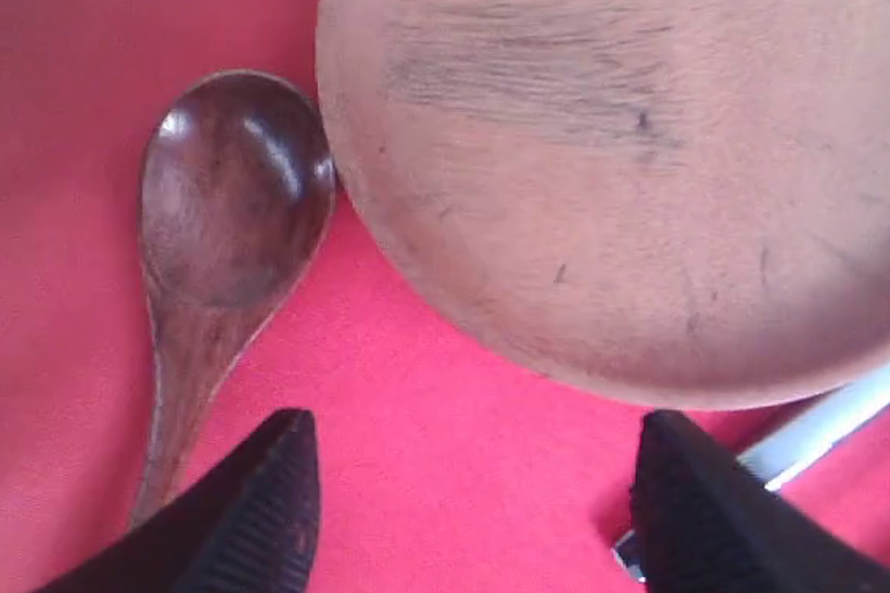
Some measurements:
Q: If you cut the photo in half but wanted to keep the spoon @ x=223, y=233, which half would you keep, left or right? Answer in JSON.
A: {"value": "left"}
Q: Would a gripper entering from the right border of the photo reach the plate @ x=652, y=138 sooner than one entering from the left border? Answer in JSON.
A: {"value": "yes"}
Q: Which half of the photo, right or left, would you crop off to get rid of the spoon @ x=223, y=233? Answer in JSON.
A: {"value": "left"}
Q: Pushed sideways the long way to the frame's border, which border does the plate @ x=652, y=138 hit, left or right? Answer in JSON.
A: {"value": "left"}
